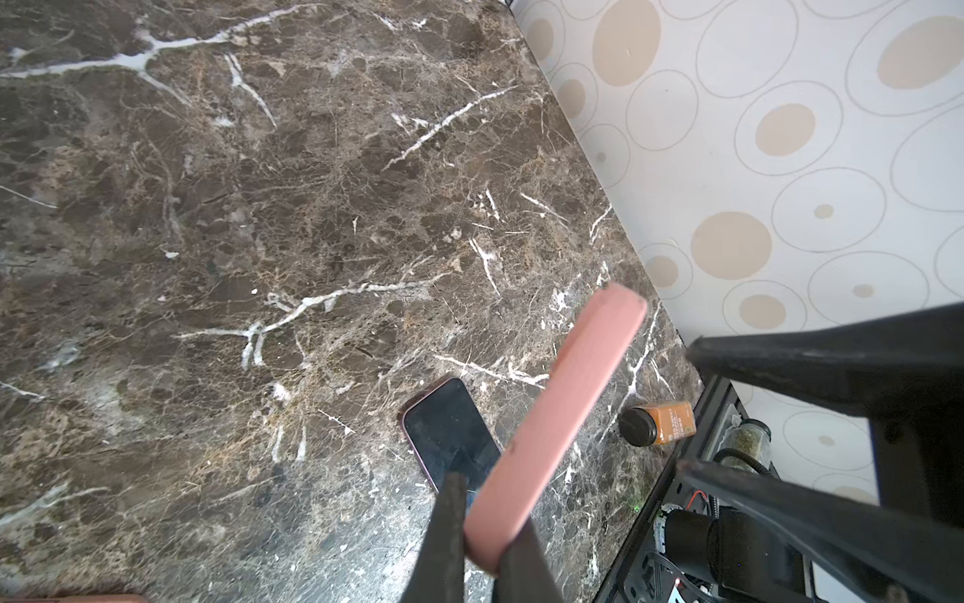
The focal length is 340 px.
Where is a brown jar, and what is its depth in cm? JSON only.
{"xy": [660, 423], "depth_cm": 41.6}
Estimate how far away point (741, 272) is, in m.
0.531
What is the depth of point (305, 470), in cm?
25.5
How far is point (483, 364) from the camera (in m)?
0.359
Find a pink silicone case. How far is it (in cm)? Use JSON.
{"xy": [610, 319], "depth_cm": 8.1}
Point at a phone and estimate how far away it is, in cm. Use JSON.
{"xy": [443, 425], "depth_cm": 31.2}
